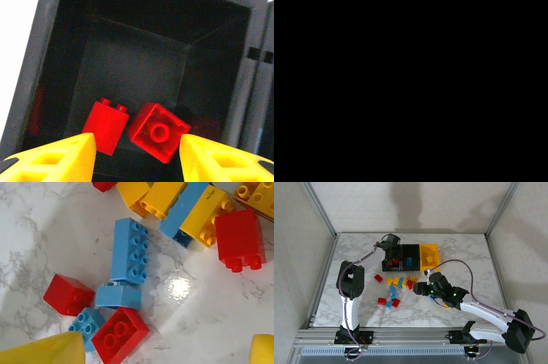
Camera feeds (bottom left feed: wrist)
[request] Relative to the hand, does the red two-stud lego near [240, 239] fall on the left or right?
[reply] Right
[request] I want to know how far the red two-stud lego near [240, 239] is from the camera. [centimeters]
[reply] Around 22.5 centimetres
